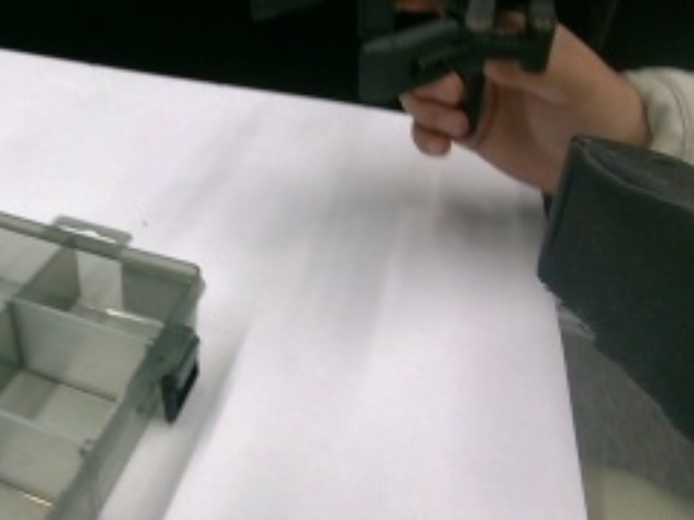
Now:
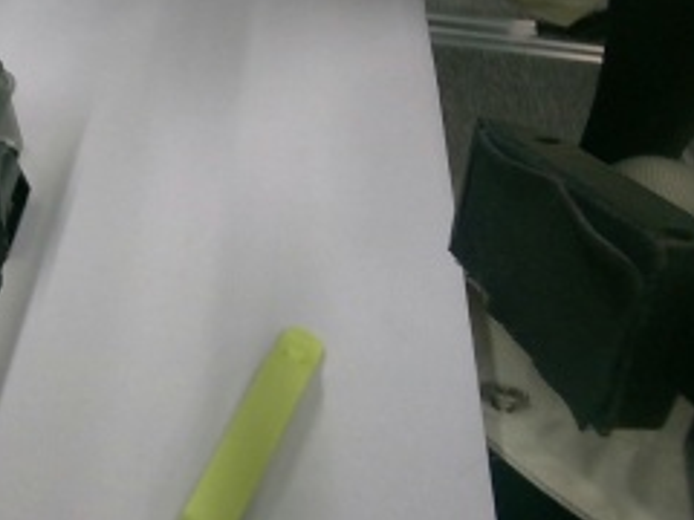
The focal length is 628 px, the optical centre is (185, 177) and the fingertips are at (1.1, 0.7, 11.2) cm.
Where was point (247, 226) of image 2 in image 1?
[378, 442]
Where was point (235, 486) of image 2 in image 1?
out of view
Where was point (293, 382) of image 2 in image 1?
out of view
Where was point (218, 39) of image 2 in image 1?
[362, 281]
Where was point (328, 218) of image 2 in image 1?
[453, 451]
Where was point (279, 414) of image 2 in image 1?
out of view
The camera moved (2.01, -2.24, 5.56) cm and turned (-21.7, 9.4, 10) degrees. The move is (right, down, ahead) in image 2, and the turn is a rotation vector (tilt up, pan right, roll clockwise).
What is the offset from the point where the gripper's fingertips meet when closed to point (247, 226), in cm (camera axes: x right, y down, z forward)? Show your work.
Match in image 1: (378, 442)
Lens distortion: small
Without the rotation = (378, 442) rotated by (21.7, -9.4, -10) degrees = (278, 162)
Disparity in y = 162 - 226 = -64 px
Pixels from centre = 162 - 177 = -15 px
Depth = (focal length × move down - pixels from centre × move ahead) / disparity = (628 × (-2.24) - (-15) × 5.56) / (-64) = (-1406.72 - (-83.4)) / (-64) = -1323.32 / (-64) = 20.7 cm
Right of the camera = (x - centre x) × depth / focal length = (247 - 185) × 20.7 / 628 = 2.0 cm
Down from the camera = (y - centre y) × depth / focal length = (226 - 177) × 20.7 / 628 = 1.6 cm
From the fingertips = (right, down, depth) - fingertips = (2.0, 1.6, 20.7) - (1.1, 0.7, 11.2) = (0.9, 0.9, 9.5) cm
Would the fingertips close on that exact spot? no
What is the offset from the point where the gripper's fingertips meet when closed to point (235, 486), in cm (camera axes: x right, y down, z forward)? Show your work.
Match in image 1: out of view, so can't triangulate
Estimated depth ≈ 15.7 cm
Right of the camera = (x - centre x) × depth / focal length = (235 - 185) × 15.7 / 628 = 1.2 cm
Down from the camera = (y - centre y) × depth / focal length = (486 - 177) × 15.7 / 628 = 7.7 cm
From the fingertips = (right, down, depth) - fingertips = (1.2, 7.7, 15.7) - (1.1, 0.7, 11.2) = (0.1, 7.0, 4.5) cm
Would the fingertips close on that exact spot? no
